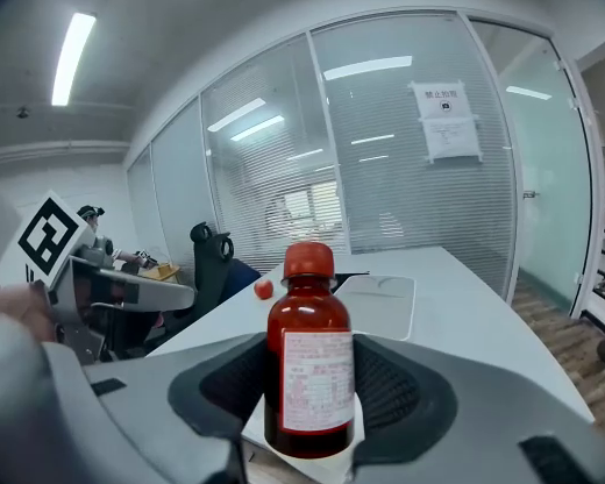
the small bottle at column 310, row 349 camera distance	78 mm
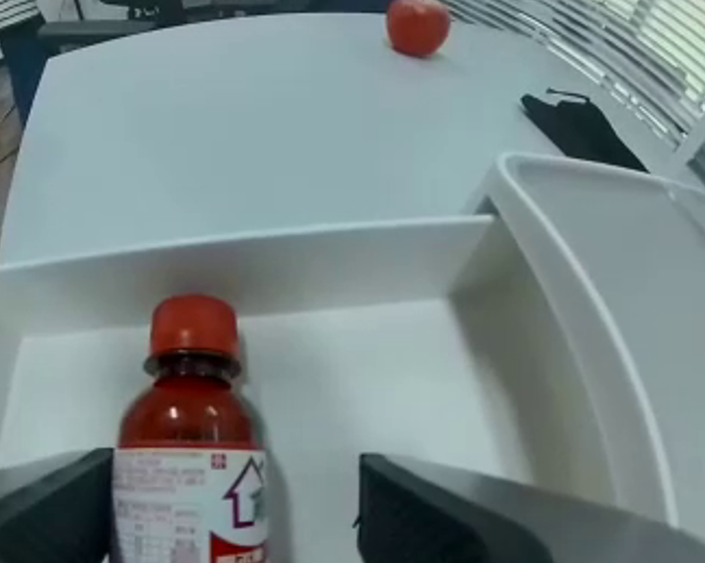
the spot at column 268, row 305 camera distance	126 mm
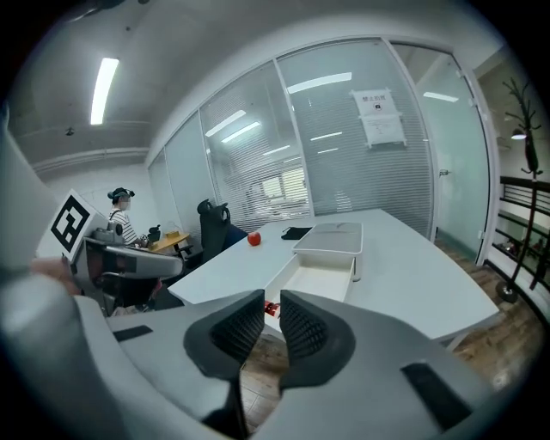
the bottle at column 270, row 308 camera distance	230 mm
